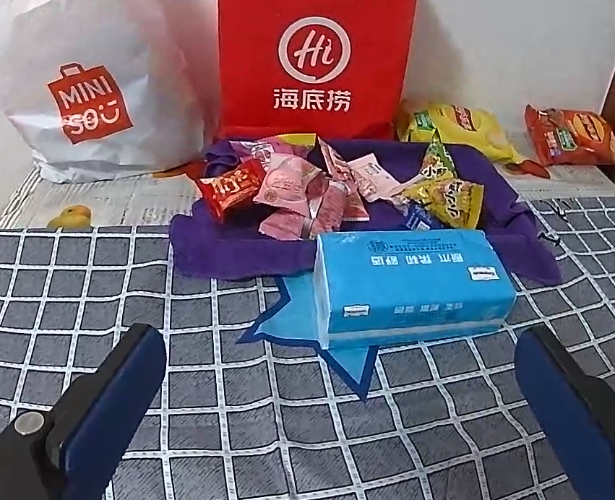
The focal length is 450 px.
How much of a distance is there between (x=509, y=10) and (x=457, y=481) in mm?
629

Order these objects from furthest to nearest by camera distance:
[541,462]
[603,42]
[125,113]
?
[603,42], [125,113], [541,462]

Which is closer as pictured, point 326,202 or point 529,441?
point 529,441

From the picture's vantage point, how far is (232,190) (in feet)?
1.384

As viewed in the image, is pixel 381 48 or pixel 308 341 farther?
pixel 381 48

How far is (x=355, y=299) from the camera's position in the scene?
1.064 feet

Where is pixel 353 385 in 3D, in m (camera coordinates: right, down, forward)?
(0.034, 0.105, 0.330)

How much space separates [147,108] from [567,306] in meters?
0.501

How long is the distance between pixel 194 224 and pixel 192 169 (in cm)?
17.4

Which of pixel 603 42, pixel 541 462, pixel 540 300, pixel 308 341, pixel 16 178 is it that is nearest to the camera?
pixel 541 462

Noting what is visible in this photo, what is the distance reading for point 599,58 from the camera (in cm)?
60.7

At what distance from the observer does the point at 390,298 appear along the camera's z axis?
12.84 inches

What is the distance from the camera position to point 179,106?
0.504 metres

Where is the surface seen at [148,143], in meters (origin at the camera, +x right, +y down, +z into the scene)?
(-0.194, -0.125, 0.503)

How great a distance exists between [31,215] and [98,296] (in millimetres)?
183

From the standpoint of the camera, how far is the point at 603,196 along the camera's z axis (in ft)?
1.831

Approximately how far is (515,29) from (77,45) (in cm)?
61.3

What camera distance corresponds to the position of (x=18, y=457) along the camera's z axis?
62mm

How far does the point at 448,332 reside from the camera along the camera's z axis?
0.356 meters

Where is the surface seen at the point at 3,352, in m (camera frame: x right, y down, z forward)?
(-0.265, 0.096, 0.314)

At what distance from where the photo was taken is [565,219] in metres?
0.496

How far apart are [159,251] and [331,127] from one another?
0.269 m

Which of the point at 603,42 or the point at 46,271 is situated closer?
the point at 46,271
